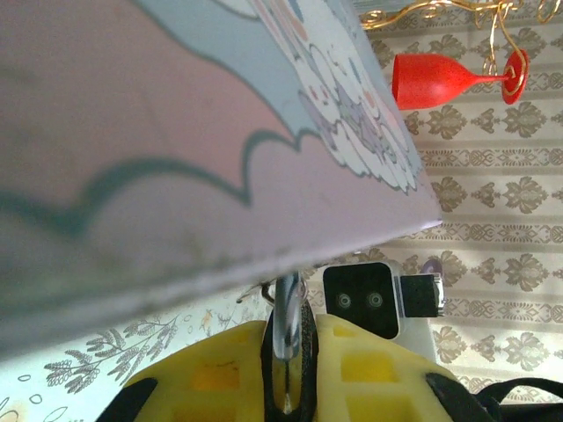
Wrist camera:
Input: Pixel (x=122, y=403) and pixel (x=417, y=241): how much farther off is the second one in mm? A rough figure will do. Answer in JSON.
Output: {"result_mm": 597}
Input: Say the depth of pixel (x=457, y=187). Use mm. A rough figure will do. Answer in JSON.
Output: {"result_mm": 647}
Input: In this picture, how far from the camera is pixel (x=369, y=326) in mm? A rough figure will do. Answer in JSON.
Output: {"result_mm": 186}
Input: 370mm — is pixel (x=478, y=139) closer than that to the camera? Answer in JSON.
Output: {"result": false}
Input: how far away is pixel (x=457, y=187) from pixel (x=369, y=326)
Use mm. A rough figure will do. Answer in JSON.
Output: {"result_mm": 551}
